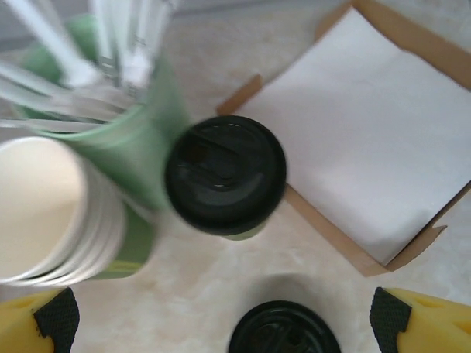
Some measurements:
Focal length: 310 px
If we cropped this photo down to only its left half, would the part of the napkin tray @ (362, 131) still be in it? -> No
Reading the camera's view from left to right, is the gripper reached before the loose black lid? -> Yes
